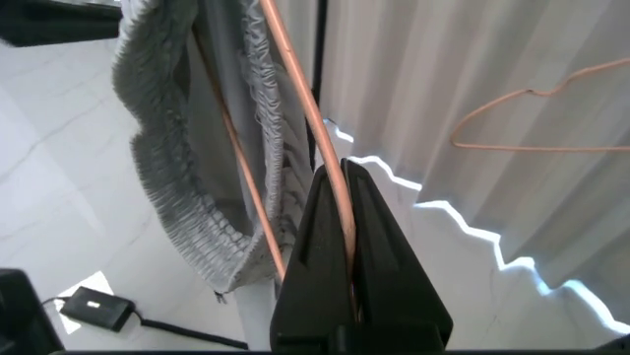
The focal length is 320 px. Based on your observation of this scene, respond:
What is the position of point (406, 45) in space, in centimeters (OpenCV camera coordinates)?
(35.5, -50.4, 121.3)

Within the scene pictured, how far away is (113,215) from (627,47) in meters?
1.84

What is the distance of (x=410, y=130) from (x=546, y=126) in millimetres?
501

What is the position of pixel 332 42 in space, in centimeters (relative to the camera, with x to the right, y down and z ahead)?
(8.4, -61.6, 145.3)

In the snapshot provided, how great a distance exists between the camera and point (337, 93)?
1.60 meters

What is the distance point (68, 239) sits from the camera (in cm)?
127.8

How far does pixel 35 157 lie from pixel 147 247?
88.3cm

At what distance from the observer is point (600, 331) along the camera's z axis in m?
1.11

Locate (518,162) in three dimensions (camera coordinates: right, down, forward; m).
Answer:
(0.724, -0.051, 1.110)

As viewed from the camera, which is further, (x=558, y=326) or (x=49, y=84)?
(x=49, y=84)

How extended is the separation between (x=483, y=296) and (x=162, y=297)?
3.929ft

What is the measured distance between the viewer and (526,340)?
42.65 inches

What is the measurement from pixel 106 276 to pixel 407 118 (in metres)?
1.36

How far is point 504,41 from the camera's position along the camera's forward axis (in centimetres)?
96.3

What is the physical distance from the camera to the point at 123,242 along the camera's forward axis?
1.29 metres

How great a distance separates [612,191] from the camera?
36.86 inches

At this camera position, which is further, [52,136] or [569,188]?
[52,136]

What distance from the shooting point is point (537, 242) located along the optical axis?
1169 millimetres

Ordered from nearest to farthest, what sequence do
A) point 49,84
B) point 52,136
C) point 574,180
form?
point 574,180
point 52,136
point 49,84

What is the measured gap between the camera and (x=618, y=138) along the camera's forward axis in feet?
2.84

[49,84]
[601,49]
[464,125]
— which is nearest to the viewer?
[601,49]

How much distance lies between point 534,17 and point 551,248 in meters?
0.81
